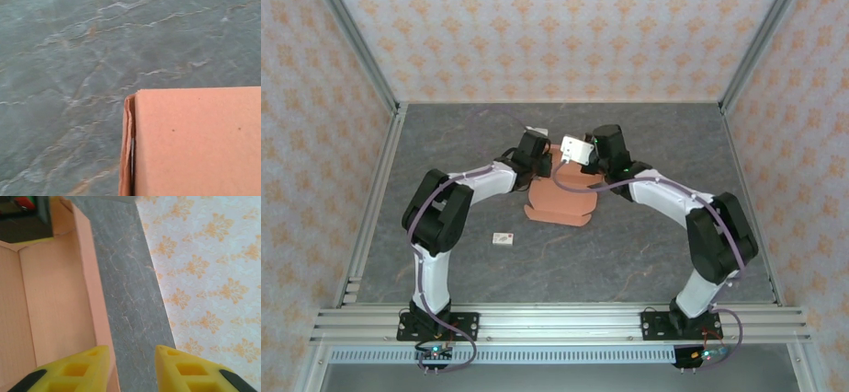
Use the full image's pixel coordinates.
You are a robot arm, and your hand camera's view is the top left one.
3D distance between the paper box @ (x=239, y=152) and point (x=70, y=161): 11 centimetres
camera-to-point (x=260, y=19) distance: 20 centimetres
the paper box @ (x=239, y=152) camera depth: 6 centimetres
